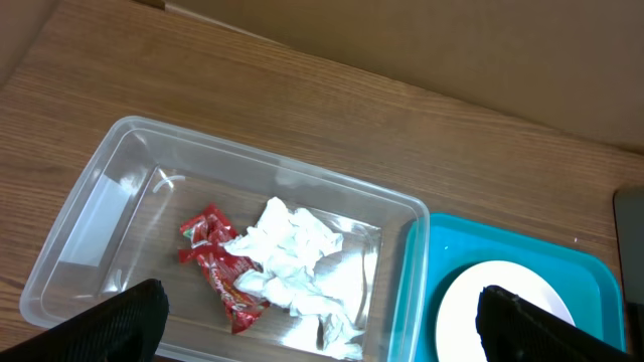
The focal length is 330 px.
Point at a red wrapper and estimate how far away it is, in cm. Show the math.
Pixel: (208, 230)
Endpoints: (189, 220), (259, 316)
Apparent span = √((259 - 189)² + (316 - 220)²) = 119 px
Actual span ≈ 12.6 cm
Depth = focal length · actual span / apparent span = 330 · 12.6 / 119 = 34.9 cm
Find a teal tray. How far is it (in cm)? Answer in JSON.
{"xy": [468, 242], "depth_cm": 43.4}
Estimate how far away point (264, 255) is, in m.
0.363
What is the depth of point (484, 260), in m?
0.430
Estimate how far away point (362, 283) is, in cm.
39.0
